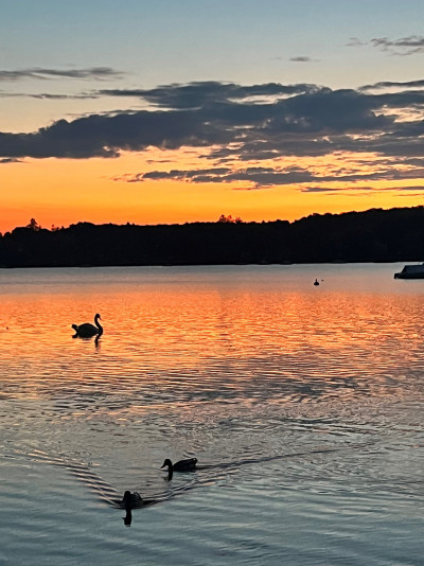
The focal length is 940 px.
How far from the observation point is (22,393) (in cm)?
3262

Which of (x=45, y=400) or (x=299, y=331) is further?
(x=299, y=331)

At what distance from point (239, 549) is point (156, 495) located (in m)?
3.85

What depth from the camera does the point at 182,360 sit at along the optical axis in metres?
43.4

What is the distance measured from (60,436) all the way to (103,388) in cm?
938

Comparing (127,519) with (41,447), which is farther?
(41,447)

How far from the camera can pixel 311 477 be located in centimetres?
1948

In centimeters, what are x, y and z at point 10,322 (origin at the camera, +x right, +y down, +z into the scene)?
(-1599, 316, 7394)

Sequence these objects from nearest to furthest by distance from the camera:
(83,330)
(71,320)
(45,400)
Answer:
(45,400) < (83,330) < (71,320)

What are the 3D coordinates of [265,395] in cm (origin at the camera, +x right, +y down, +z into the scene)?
(181, 383, 3172)

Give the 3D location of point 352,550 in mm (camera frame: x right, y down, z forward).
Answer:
(2165, 4128, 14425)

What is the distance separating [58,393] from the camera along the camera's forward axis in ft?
107

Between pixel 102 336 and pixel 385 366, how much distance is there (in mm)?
23875

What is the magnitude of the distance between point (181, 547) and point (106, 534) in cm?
149

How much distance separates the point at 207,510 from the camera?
55.8ft

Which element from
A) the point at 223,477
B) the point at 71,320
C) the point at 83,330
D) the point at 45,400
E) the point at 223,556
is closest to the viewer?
the point at 223,556

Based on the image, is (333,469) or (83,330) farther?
(83,330)

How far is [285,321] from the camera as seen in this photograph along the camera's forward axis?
2861 inches

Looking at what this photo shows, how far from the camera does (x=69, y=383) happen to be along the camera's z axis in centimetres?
3551

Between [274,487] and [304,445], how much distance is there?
13.8 feet

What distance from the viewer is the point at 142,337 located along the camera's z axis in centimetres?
5813

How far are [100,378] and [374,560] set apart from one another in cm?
2388

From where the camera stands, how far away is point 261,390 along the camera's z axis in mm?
33075
